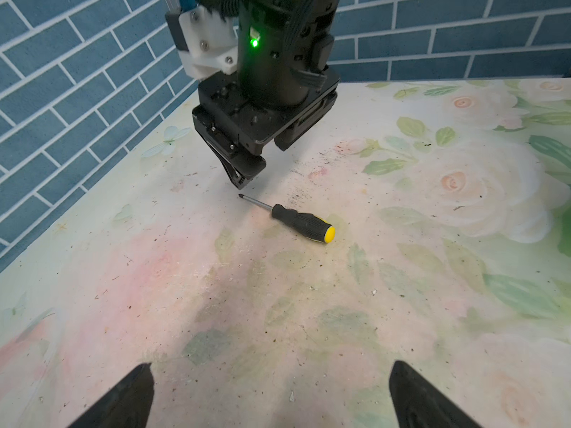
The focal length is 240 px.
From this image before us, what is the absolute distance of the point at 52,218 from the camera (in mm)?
452

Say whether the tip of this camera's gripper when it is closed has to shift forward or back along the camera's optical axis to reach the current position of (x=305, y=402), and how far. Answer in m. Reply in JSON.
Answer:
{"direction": "forward", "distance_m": 0.095}

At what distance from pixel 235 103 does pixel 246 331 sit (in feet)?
0.628

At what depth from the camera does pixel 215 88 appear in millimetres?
186

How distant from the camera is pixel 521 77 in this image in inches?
14.70

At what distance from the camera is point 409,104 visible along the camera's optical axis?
392mm

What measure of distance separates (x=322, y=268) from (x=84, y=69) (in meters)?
0.584

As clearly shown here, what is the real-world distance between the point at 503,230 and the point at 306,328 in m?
0.207

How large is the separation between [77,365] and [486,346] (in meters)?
0.392

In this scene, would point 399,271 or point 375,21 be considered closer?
point 399,271

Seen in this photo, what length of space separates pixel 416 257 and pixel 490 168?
0.465ft

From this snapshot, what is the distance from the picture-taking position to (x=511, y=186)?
270mm

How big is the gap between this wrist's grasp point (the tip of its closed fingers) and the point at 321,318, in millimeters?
143

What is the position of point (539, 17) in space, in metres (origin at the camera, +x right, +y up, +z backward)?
(0.343, 0.249, -0.366)

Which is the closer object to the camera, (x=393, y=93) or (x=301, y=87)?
(x=301, y=87)

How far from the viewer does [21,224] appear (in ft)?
1.361

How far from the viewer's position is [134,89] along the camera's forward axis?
55.6cm

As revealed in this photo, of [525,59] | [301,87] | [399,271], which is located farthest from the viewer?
[525,59]

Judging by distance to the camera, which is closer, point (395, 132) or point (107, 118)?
point (395, 132)

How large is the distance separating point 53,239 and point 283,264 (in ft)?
1.355

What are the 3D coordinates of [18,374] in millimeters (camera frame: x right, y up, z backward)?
(-309, -173, -247)

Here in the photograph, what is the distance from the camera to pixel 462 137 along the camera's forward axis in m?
0.326

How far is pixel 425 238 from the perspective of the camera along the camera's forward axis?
0.252 metres

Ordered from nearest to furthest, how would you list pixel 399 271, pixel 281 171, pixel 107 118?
1. pixel 399 271
2. pixel 281 171
3. pixel 107 118

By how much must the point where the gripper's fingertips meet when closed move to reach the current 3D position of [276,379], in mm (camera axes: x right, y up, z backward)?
(-1, -77, -109)

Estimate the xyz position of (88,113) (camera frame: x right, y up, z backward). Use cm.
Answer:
(-40.8, 19.5, -48.3)

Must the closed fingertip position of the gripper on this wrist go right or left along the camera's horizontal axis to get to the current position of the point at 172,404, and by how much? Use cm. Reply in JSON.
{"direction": "left", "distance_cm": 9.5}
